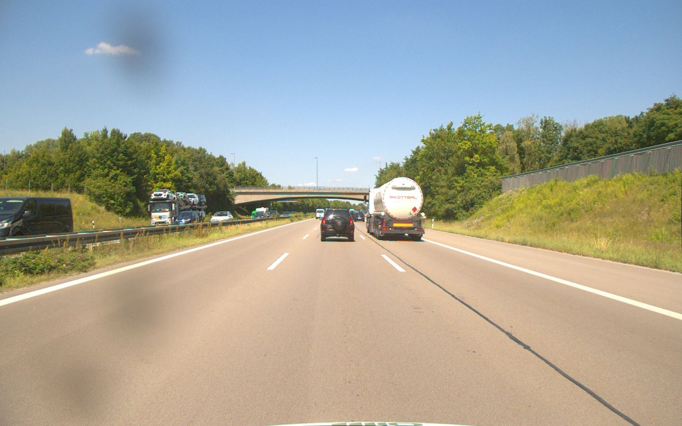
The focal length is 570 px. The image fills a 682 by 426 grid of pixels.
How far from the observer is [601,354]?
6335 millimetres

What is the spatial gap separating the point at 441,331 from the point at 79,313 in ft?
17.0

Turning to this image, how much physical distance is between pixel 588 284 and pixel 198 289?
8.44 metres

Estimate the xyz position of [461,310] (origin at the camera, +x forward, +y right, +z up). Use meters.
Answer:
(9.16, 1.84, -1.53)

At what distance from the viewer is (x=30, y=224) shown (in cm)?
2063

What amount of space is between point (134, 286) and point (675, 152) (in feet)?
101

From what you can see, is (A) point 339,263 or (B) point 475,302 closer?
(B) point 475,302

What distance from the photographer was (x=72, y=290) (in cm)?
1076

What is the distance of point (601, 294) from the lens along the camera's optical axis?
37.1 ft

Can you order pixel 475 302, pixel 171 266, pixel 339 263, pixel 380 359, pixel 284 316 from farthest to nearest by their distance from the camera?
pixel 339 263, pixel 171 266, pixel 475 302, pixel 284 316, pixel 380 359

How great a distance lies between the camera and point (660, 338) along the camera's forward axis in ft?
23.9

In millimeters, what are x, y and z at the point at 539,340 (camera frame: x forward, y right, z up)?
(7011, 2361, -1533)

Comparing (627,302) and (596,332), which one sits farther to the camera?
(627,302)

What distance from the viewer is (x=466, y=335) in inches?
284

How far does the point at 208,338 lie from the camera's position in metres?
6.87

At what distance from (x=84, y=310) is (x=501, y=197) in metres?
52.9

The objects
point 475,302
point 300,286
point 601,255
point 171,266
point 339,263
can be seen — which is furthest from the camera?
point 601,255

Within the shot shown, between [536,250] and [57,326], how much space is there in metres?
21.8

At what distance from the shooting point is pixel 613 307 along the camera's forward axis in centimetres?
967

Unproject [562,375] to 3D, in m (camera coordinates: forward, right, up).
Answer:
(5.53, 2.08, -1.53)

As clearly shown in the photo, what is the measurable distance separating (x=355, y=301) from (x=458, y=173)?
6345 cm

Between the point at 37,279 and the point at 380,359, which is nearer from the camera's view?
the point at 380,359

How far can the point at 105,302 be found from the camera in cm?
952
